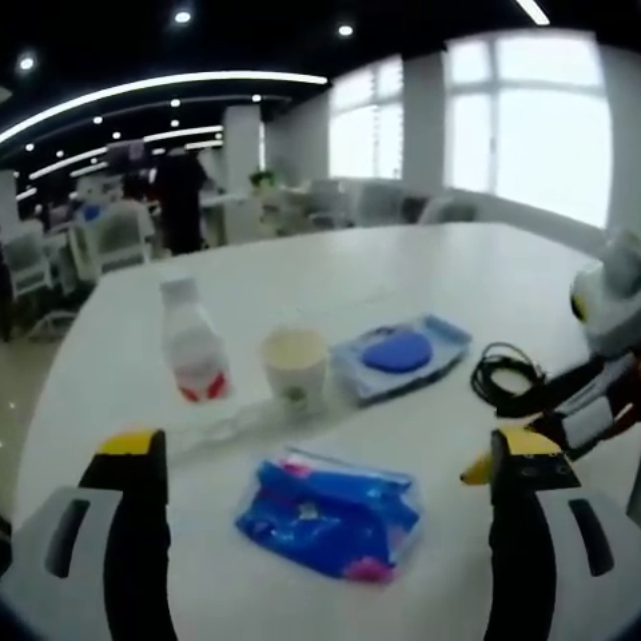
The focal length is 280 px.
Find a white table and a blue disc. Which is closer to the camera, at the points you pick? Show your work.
White table: at (422, 441), depth ~ 26.0 cm
Blue disc: at (402, 354), depth ~ 37.7 cm
Comparison: 26.0 < 37.7
Closer to the camera: white table
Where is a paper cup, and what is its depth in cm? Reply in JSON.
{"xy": [295, 367], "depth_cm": 25.4}
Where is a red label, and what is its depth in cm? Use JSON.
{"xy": [203, 387], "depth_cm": 22.2}
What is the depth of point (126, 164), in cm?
213.0
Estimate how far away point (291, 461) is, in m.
0.24
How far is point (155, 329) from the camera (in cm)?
45.2
